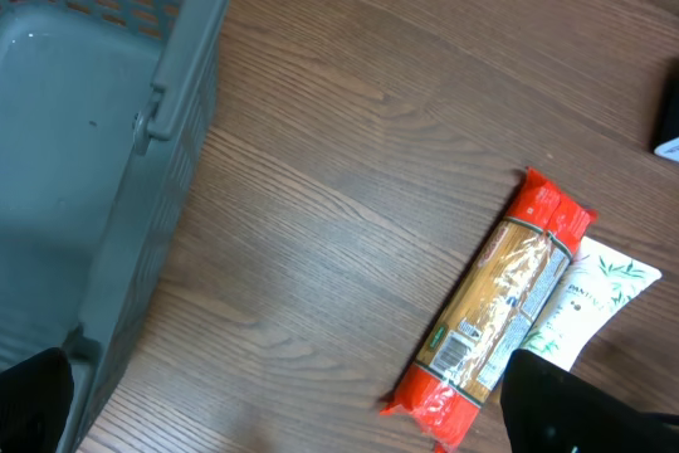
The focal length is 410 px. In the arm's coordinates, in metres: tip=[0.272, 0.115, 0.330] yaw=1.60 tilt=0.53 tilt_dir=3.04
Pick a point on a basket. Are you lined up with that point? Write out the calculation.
Basket: at (45, 96)
Where the gripper would land: (254, 282)
Error right in the image: about -0.217 m
Error up in the image: about 0.190 m
Image right, in the arm's axes = (cos(yaw), sin(yaw)) = (cos(1.60), sin(1.60)) = (-0.029, 1.000)
Image up, in the arm's axes = (-sin(yaw), cos(yaw)) = (-1.000, -0.029)
Move = error right * image right + error up * image up = -0.217 * (-0.029, 1.000) + 0.190 * (-1.000, -0.029) = (-0.184, -0.223) m
New position = tip + move = (0.272, 0.115) + (-0.184, -0.223) = (0.088, -0.108) m
Length of the move = sqrt((-0.184)^2 + (-0.223)^2) = 0.289 m
Lined up (within 0.02 m)? 0.289 >= 0.02, so no
